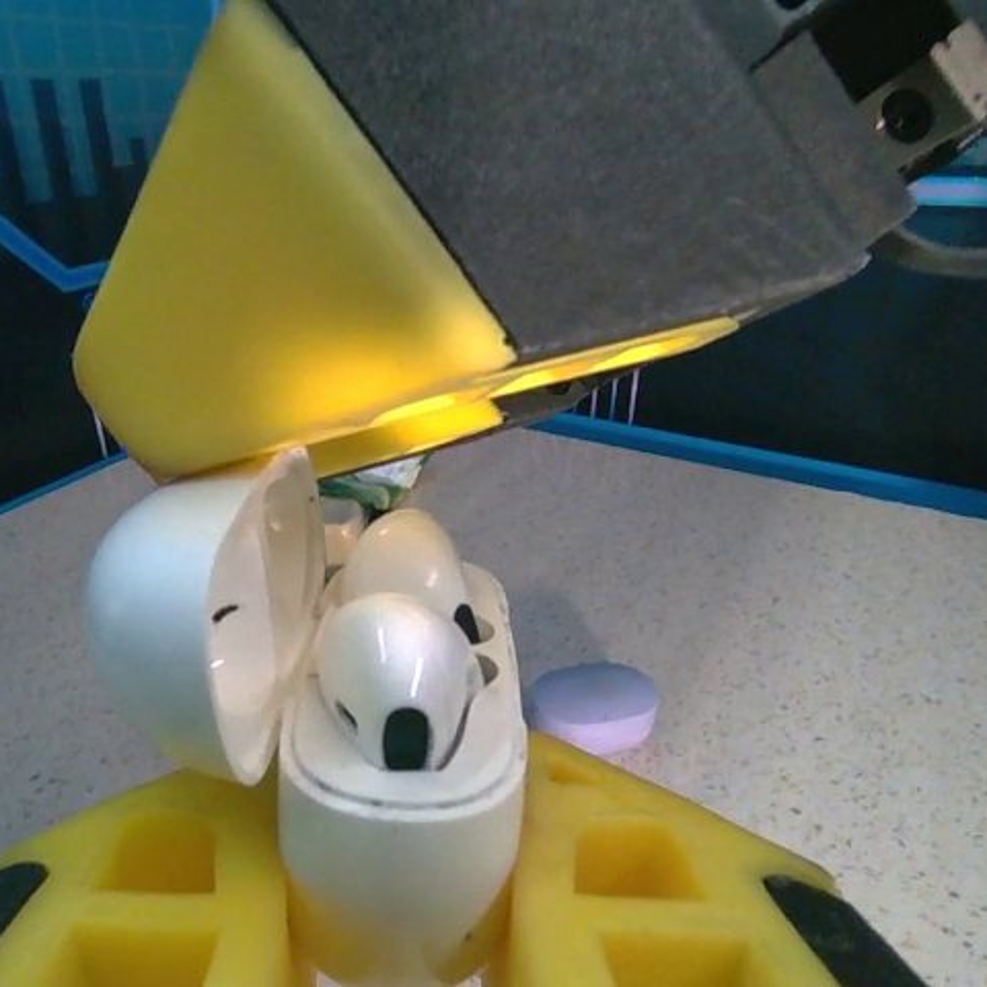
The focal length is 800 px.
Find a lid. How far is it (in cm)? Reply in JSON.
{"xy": [196, 619], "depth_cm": 5.7}
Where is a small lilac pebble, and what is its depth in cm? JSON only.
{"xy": [597, 706], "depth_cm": 36.5}
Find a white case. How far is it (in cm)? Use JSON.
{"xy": [401, 825], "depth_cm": 5.5}
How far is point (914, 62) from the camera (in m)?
0.085
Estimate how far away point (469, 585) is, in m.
0.079
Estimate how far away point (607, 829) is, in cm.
6.7
